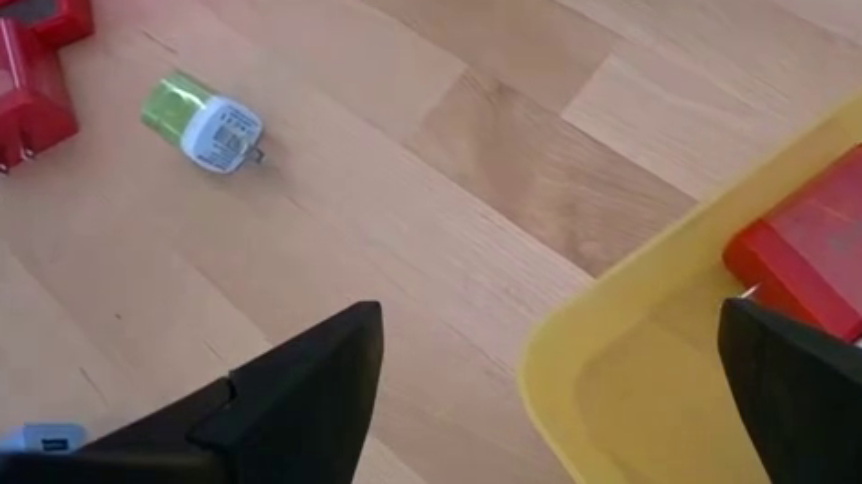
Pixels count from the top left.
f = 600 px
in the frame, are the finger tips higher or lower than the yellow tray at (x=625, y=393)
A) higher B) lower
A) higher
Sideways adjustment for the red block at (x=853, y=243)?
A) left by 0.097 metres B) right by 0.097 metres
B) right by 0.097 metres
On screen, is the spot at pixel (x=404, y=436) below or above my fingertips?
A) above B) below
B) below
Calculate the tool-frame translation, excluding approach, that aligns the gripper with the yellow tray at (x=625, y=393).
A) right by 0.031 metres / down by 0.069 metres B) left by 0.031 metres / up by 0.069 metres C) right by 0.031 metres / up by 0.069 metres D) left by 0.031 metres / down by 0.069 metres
A) right by 0.031 metres / down by 0.069 metres
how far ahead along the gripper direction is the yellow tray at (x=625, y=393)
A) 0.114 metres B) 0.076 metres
B) 0.076 metres
